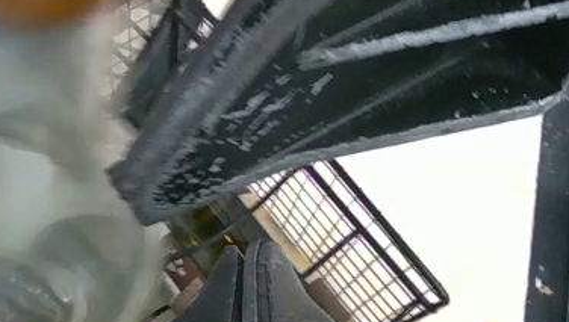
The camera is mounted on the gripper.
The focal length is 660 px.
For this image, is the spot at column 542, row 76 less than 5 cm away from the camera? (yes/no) No
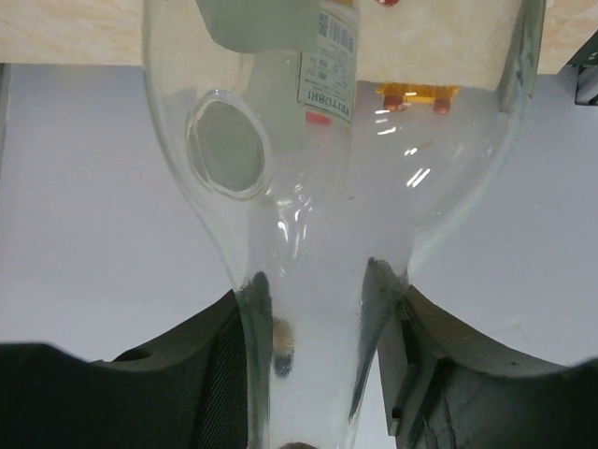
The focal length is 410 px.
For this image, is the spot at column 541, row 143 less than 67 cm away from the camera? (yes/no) Yes
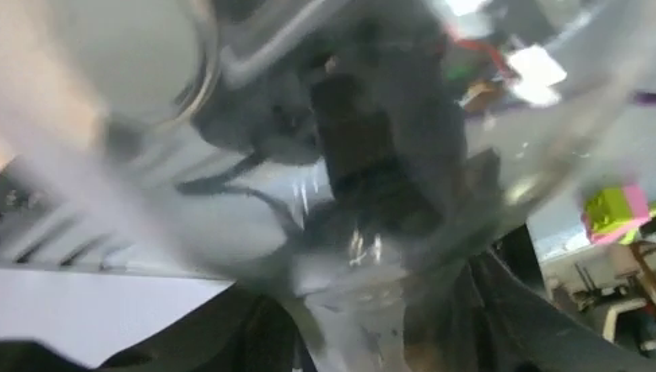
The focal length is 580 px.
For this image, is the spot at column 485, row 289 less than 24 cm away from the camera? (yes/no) Yes
